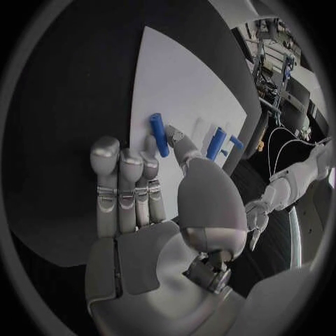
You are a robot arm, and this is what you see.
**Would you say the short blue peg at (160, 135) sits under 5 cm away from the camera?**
No.

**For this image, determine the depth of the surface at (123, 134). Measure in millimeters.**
Around 108 mm.

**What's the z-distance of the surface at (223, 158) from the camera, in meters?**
Around 0.315 m.

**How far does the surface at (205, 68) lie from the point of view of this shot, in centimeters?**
Around 10.0 cm.

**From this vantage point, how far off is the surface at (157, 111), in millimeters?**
Around 108 mm.

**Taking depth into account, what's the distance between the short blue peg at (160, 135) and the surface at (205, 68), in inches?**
Around 4.2 in.

